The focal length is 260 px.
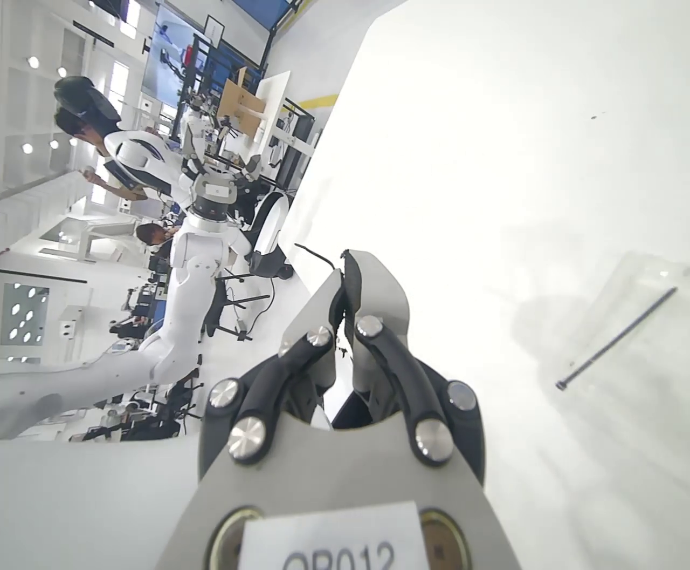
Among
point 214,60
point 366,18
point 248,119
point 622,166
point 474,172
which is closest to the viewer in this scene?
point 622,166

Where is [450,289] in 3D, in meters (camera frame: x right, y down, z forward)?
(0.115, 0.019, 0.275)

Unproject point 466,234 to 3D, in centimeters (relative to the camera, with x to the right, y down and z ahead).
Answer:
(13.3, -4.3, 27.6)

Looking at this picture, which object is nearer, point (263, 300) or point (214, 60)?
point (263, 300)

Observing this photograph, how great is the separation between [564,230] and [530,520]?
232mm

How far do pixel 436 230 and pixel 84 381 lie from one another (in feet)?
2.240

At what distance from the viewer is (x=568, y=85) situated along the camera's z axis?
0.227 meters

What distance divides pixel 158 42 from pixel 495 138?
18.098ft

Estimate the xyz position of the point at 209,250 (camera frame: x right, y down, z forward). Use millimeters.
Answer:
(-288, -45, 496)

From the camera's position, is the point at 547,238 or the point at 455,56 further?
the point at 455,56

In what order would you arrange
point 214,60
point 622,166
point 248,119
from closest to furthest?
1. point 622,166
2. point 248,119
3. point 214,60

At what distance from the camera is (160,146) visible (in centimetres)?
134.6

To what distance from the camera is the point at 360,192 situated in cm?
44.4

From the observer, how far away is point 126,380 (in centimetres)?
51.2

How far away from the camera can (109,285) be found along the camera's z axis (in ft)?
13.579

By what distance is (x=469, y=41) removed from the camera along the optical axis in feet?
1.071

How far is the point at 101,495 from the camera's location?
0.288m

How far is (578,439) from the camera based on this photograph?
175 millimetres

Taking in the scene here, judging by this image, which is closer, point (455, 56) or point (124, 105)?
point (455, 56)

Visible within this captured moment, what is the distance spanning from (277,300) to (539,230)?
7.239 feet

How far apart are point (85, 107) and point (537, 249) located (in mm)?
2017

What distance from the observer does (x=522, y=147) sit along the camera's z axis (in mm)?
248

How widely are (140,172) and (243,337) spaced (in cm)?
180.2
